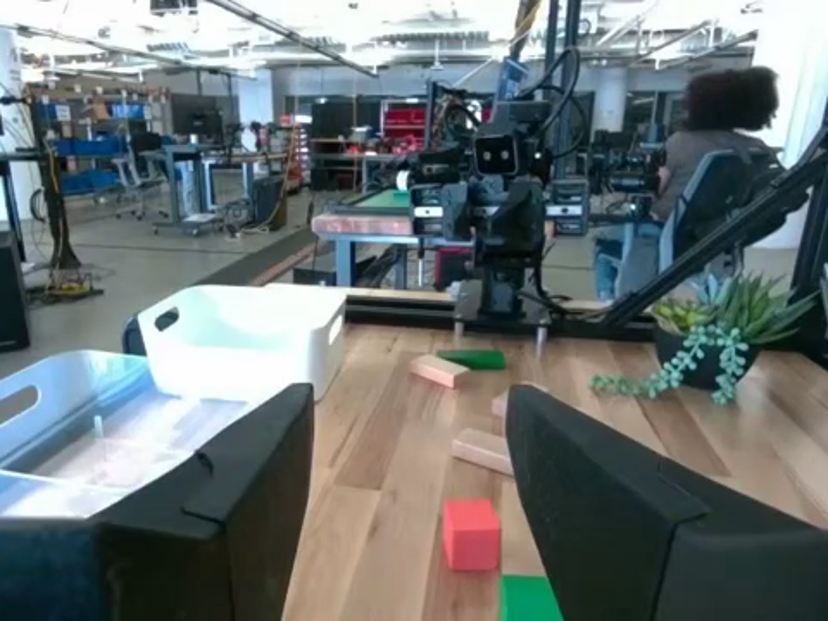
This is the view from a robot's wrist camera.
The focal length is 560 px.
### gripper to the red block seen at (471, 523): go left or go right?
That's right.

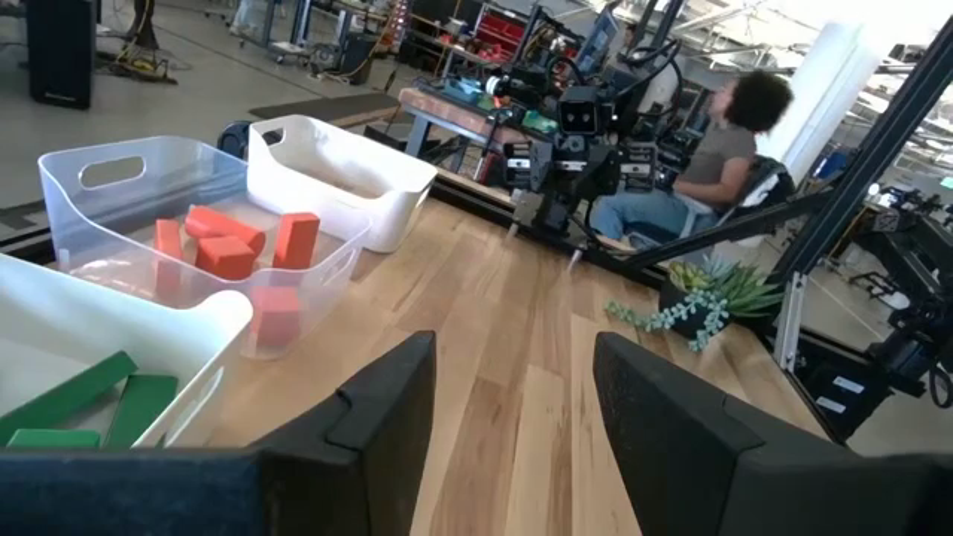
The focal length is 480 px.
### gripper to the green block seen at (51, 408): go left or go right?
That's left.

